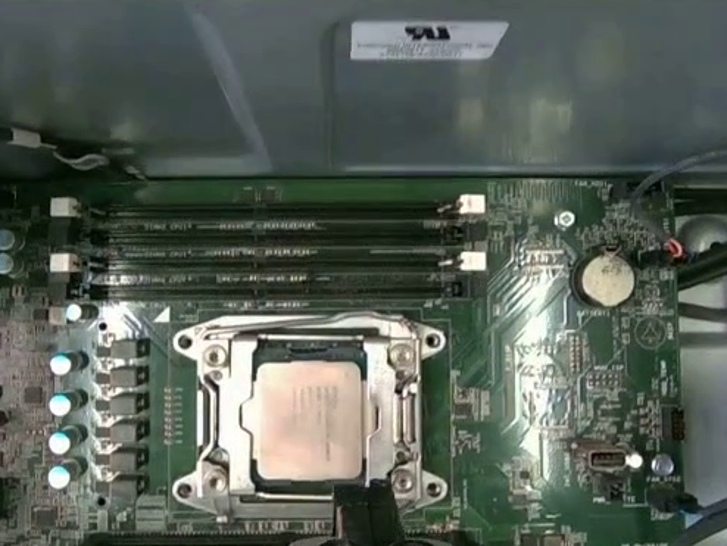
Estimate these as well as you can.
**Question:** Tell me the distance from the viewpoint to the cpu cover at 306,424.
a: 0.31 m b: 0.21 m
**Answer:** b

**Question:** How far is the motherboard at 540,349 located from the cpu cover at 306,424?
a: 0.09 m b: 0.03 m c: 0.18 m d: 0.05 m
**Answer:** a

**Question:** Pixel 112,112 closer than the motherboard at 540,349?
a: Yes b: No
**Answer:** a

**Question:** How far back from the lens is pixel 673,187?
a: 0.44 m b: 0.08 m c: 0.14 m d: 0.25 m
**Answer:** d

**Question:** What's the z-distance of pixel 125,183 from the camera?
a: 0.22 m b: 0.14 m
**Answer:** a

**Question:** Is pixel 368,96 at less than 0.09 m from the camera?
a: Yes b: No
**Answer:** b

**Question:** What's the depth to pixel 633,270?
a: 0.23 m b: 0.47 m
**Answer:** a

